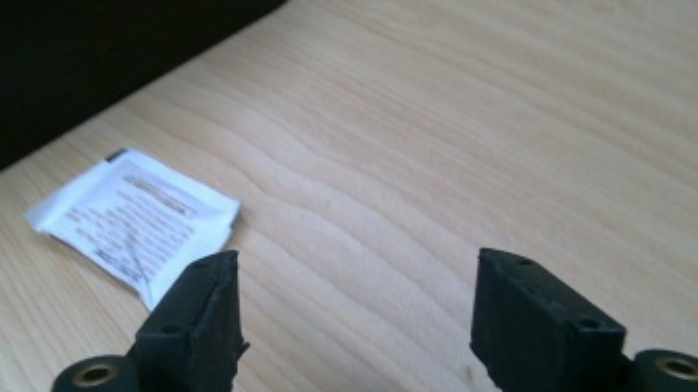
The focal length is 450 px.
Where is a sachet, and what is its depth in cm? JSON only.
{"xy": [136, 222], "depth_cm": 16.6}
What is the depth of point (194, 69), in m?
0.214
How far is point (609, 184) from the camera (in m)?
0.167
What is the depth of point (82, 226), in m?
0.166
